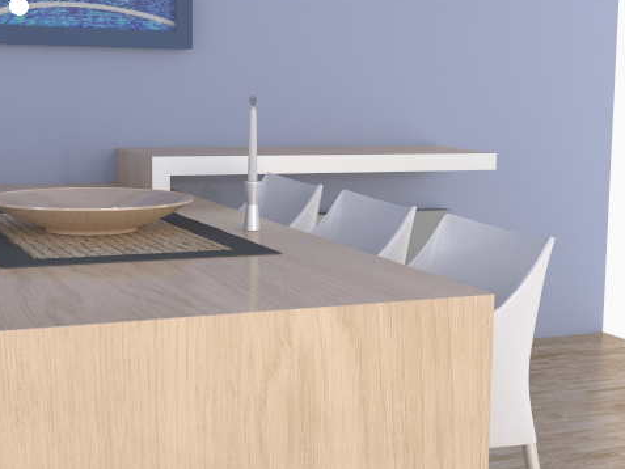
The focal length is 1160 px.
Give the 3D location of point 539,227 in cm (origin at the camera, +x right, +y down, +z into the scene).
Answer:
(97, -3, 494)

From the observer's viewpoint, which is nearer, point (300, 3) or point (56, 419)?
point (56, 419)

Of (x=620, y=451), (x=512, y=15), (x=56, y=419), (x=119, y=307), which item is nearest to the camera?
(x=56, y=419)

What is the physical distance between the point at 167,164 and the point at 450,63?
4.68ft

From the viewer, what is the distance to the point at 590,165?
4999 millimetres

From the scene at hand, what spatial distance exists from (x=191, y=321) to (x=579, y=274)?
11.3ft

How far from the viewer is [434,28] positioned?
4617mm

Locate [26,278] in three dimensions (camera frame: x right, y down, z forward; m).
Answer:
(-0.53, 0.08, 2.22)

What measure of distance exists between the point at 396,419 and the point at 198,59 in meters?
2.46

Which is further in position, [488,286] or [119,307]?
[488,286]

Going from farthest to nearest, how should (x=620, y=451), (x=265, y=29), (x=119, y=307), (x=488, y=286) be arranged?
(x=265, y=29)
(x=620, y=451)
(x=488, y=286)
(x=119, y=307)

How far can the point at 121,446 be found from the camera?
6.14 feet

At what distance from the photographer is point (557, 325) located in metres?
5.04

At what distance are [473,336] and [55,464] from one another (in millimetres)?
763

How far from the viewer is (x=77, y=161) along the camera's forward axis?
4135mm

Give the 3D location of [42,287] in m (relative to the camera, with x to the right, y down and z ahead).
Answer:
(-0.49, 0.10, 2.13)

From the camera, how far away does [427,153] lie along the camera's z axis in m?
4.15

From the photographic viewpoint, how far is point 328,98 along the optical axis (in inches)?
176

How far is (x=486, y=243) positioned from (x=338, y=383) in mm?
771

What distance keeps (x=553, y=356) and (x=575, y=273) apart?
21.0 inches

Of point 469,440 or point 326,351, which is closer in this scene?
point 326,351

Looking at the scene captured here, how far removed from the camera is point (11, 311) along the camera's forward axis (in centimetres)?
192

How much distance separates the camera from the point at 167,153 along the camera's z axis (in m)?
3.90
